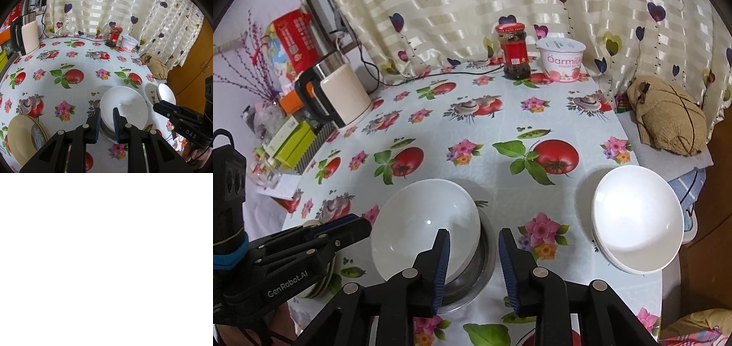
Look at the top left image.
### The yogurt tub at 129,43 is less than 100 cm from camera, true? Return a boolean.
true

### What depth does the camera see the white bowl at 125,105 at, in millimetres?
roughly 180 mm

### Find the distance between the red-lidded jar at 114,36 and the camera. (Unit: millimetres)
roughly 381 mm

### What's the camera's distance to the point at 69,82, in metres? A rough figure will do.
roughly 0.24 m

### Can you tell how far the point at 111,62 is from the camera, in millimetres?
roughly 350 mm

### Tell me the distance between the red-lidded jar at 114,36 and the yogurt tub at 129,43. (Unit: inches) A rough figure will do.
roughly 4 in

